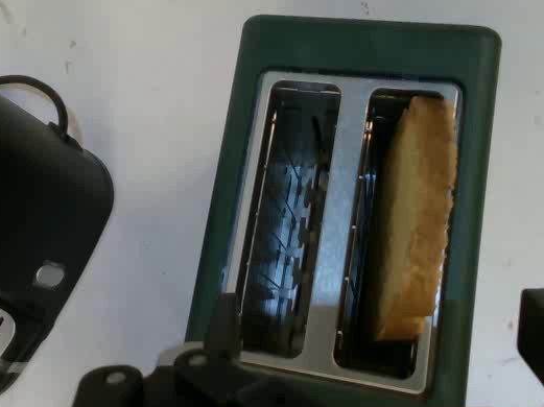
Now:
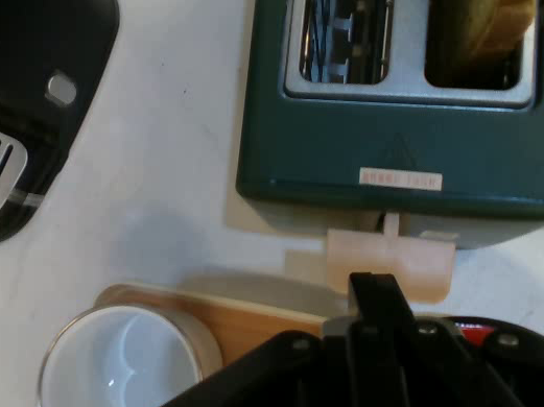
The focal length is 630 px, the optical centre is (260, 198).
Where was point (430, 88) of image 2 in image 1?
[337, 368]
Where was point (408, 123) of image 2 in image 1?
[317, 400]
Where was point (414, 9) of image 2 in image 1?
[329, 293]
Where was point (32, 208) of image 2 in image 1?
[15, 374]
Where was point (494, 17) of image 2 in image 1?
[388, 321]
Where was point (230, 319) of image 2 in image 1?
out of view
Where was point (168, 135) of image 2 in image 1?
[144, 314]
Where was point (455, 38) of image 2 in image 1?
[371, 309]
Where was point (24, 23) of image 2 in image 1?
[16, 232]
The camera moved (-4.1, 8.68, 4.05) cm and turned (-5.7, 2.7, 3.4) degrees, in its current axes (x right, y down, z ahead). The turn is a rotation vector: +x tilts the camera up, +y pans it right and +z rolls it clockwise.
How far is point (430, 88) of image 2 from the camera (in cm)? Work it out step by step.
Same point in image 1: (337, 368)
Lens distortion: small
With the camera's turn undone = (337, 368) rotated by (5.7, -2.7, -3.4) degrees = (314, 298)
Parallax in y = 298 − 88 = 210 px
Pixels from centre = 298 − 198 = 100 px
Depth = (focal length × move down − pixels from centre × move ahead) ÷ parallax = (630 × 8.68 − 100 × 4.05) ÷ 210 = (5468.4 − 405) ÷ 210 = 5063.4 ÷ 210 = 24.1 cm
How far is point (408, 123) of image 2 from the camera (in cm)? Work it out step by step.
Same point in image 1: (317, 400)
Lens distortion: small
With the camera's turn undone = (317, 400) rotated by (5.7, -2.7, -3.4) degrees = (296, 330)
Parallax in y = 330 − 123 = 207 px
Pixels from centre = 330 − 198 = 132 px
Depth = (focal length × move down − pixels from centre × move ahead) ÷ parallax = (630 × 8.68 − 132 × 4.05) ÷ 207 = (5468.4 − 534.6) ÷ 207 = 4933.8 ÷ 207 = 23.8 cm
